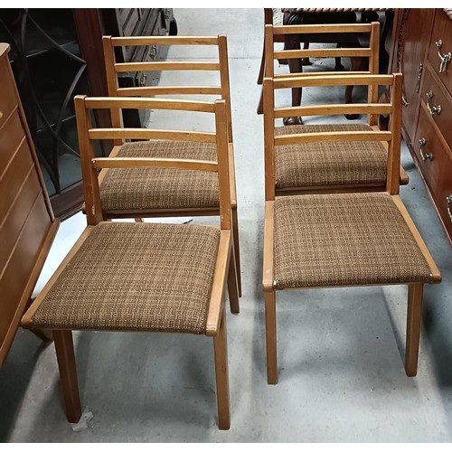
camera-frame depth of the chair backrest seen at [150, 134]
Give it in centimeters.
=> 213.1 cm
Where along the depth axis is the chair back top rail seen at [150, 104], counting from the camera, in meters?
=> 2.096 m
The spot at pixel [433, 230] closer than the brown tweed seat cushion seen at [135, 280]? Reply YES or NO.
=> NO
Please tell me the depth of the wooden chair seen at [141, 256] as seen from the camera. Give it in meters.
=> 2.084 m
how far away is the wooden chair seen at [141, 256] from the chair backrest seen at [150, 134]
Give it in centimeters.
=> 32.7 cm
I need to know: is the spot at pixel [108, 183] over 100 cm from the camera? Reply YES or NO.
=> YES
